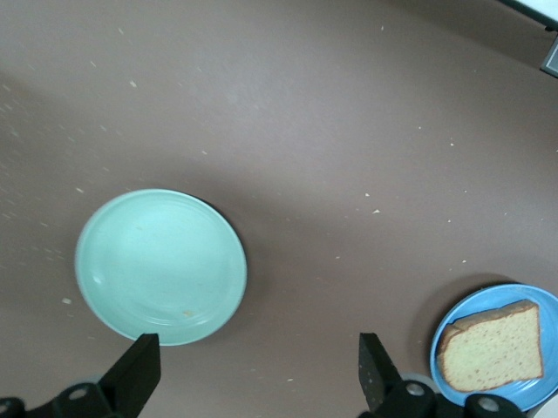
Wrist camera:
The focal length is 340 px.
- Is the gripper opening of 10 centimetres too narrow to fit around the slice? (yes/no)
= Yes.
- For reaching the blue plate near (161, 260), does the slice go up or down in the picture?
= up
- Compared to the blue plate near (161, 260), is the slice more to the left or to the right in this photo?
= right
